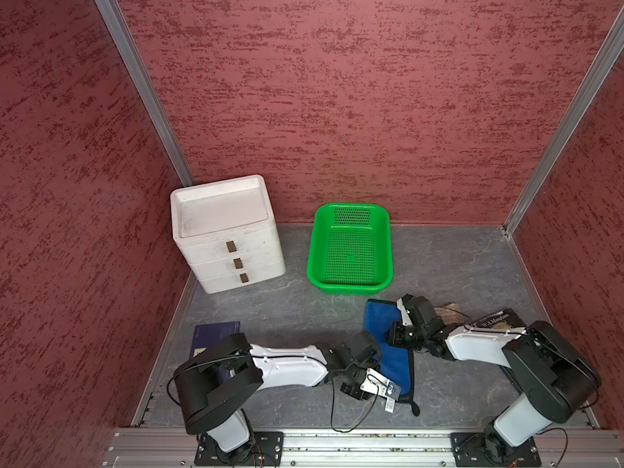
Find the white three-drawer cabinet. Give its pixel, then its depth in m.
(226, 229), 0.880 m
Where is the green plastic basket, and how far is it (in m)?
(350, 246), 1.152 m
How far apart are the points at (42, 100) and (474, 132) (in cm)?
103.3
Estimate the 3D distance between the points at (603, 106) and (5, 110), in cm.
128.5
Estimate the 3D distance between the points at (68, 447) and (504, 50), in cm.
133.6
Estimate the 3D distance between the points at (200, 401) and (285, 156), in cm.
79.0
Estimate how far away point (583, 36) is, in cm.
77.8
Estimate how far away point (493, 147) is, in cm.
101.1
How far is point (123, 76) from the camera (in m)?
0.792
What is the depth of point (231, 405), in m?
0.448
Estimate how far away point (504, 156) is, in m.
1.038
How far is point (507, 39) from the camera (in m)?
0.776
